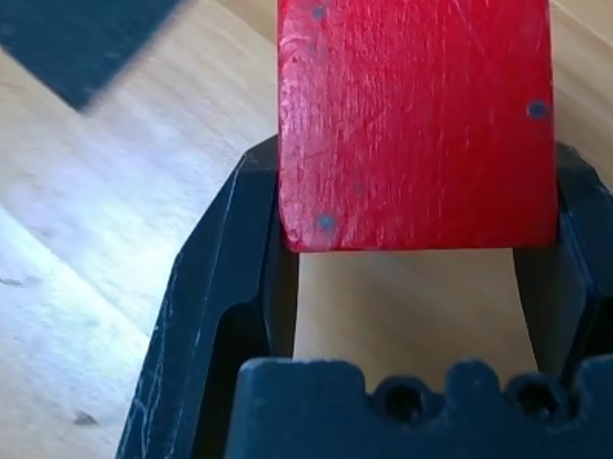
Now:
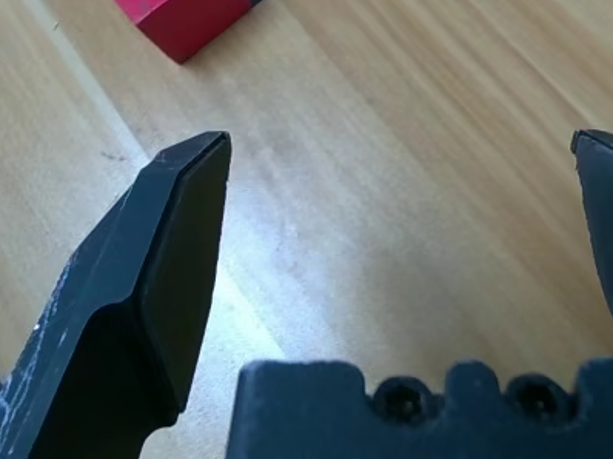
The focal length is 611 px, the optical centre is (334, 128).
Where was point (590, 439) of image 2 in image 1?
on the gripper
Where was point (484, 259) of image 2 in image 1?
hidden
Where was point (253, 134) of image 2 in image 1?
hidden
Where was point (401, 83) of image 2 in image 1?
hidden
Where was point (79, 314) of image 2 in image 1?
on the gripper
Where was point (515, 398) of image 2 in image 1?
on the gripper
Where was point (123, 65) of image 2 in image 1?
[0, 139]
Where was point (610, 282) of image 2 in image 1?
on the gripper
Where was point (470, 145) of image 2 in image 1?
hidden
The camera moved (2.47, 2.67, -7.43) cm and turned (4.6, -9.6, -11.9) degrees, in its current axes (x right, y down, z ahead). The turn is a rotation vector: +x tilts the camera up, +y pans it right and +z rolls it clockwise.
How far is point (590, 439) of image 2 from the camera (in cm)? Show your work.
Match in image 1: it moves with the camera, so can't triangulate
Depth by eye ≈ 5.6 cm
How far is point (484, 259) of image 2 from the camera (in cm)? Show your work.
Match in image 1: hidden, so can't triangulate
Depth by eye ≈ 21.2 cm
